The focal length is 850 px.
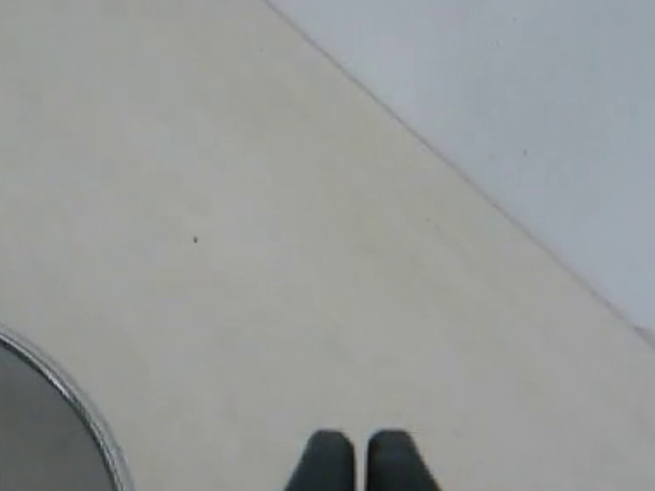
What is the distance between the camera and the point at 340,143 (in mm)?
559

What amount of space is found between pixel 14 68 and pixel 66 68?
2.9cm

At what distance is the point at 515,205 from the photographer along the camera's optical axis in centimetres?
55.1

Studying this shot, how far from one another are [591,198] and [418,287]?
0.388ft

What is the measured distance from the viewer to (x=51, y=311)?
0.421 meters

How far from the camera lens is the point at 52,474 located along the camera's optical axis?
30.6 centimetres

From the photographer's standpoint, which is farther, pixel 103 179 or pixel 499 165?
pixel 499 165

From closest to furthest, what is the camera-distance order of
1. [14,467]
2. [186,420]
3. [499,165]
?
[14,467] → [186,420] → [499,165]

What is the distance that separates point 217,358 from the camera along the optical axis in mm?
430

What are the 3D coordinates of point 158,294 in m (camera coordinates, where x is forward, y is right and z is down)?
(0.444, -0.087, 0.025)

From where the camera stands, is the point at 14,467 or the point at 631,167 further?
the point at 631,167

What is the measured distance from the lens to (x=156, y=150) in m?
0.508

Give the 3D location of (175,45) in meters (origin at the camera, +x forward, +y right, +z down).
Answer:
(0.573, -0.099, -0.131)

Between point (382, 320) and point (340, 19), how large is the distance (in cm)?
22.5

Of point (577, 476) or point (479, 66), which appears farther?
point (479, 66)

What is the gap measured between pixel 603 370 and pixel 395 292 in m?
0.132

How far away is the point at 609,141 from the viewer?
479mm

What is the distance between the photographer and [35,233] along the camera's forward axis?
44.7 cm

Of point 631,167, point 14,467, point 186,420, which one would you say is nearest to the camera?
point 14,467

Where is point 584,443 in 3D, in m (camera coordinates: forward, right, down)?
(0.459, 0.141, 0.108)

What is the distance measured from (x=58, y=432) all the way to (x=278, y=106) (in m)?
0.303

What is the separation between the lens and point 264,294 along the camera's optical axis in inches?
18.25

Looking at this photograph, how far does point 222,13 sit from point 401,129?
151mm
